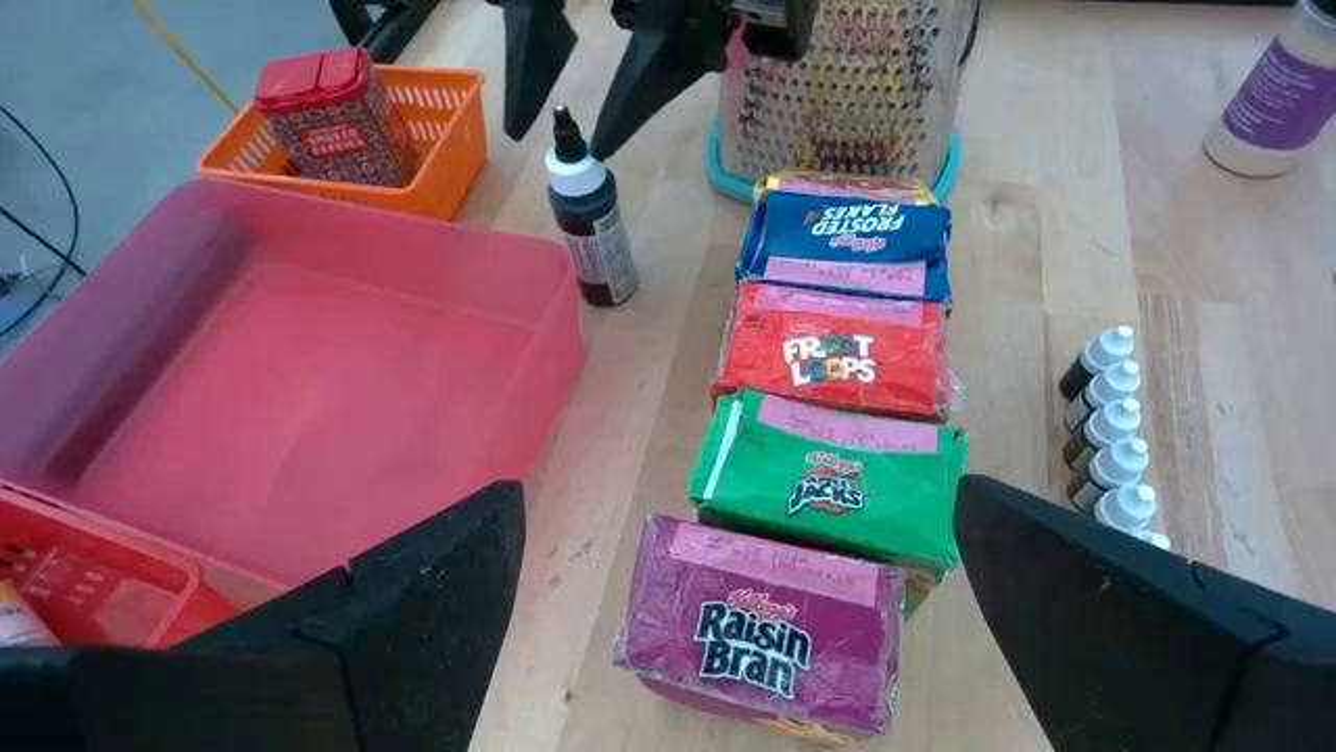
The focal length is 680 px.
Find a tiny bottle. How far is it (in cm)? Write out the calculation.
Position in the image: (1111, 345)
Endpoints: (1058, 386), (1132, 332)
Size in pixels = √((1132 − 1058)² + (386 − 332)²) = 92 px
Actual size ≈ 4.2 cm
Distance = focal length × actual size ÷ size in pixels = 680 × 4.2 ÷ 92 = 31.0 cm
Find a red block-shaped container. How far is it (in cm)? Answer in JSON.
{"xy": [299, 372], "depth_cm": 38.3}
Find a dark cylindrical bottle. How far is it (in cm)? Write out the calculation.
Position in the image: (581, 184)
Endpoints: (555, 214), (616, 199)
Size in pixels = √((616 − 555)² + (214 − 199)²) = 63 px
Actual size ≈ 3.1 cm
Distance = focal length × actual size ÷ size in pixels = 680 × 3.1 ÷ 63 = 33.5 cm
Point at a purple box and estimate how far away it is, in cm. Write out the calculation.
Position in the image: (758, 638)
Endpoints: (628, 605), (895, 663)
Size in pixels = √((895 − 628)² + (663 − 605)²) = 273 px
Actual size ≈ 6.8 cm
Distance = focal length × actual size ÷ size in pixels = 680 × 6.8 ÷ 273 = 16.9 cm
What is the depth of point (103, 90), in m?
2.105
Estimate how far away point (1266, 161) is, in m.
0.379
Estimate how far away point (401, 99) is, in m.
0.449
